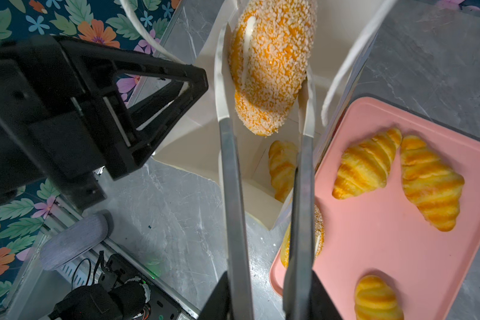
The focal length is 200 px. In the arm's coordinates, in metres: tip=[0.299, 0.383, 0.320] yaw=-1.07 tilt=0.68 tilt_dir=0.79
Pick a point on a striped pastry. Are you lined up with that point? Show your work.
Striped pastry: pixel (377, 309)
Where the gripper would land, going straight down: (265, 280)
Offset right in the picture ~ 0.113 m
Offset up in the picture ~ -0.117 m
Picture right, in the arm's axes = (cos(yaw), sin(yaw)) = (cos(-1.07), sin(-1.07)) = (0.480, -0.877)
Picture up, in the arm's axes = (-sin(yaw), cos(yaw)) = (0.877, 0.480)
Move = offset right * picture right + offset up * picture up = 0.113 * (0.480, -0.877) + (-0.117) * (0.877, 0.480) = (-0.048, -0.155) m
Goal = tip + move = (0.299, 0.383) + (-0.048, -0.155) = (0.251, 0.228) m
Length of the move = sqrt((-0.048)**2 + (-0.155)**2) = 0.162 m
Lined up (within 0.02 m)? 0.162 >= 0.02, so no
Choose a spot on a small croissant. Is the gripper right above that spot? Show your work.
Small croissant: pixel (287, 160)
Where the gripper would land, going straight down: (265, 280)
Offset right in the picture ~ -0.015 m, ignoring height (the point only appears right of the landing spot because of the viewpoint)
Offset up in the picture ~ 0.098 m
Picture right, in the arm's axes = (cos(yaw), sin(yaw)) = (cos(-1.07), sin(-1.07)) = (0.480, -0.877)
Picture up, in the arm's axes = (-sin(yaw), cos(yaw)) = (0.877, 0.480)
Move = offset right * picture right + offset up * picture up = -0.015 * (0.480, -0.877) + 0.098 * (0.877, 0.480) = (0.079, 0.060) m
Goal = tip + move = (0.299, 0.383) + (0.079, 0.060) = (0.378, 0.443) m
Length of the move = sqrt(0.079**2 + 0.060**2) = 0.099 m
Lined up (within 0.02 m)? 0.099 >= 0.02, so no
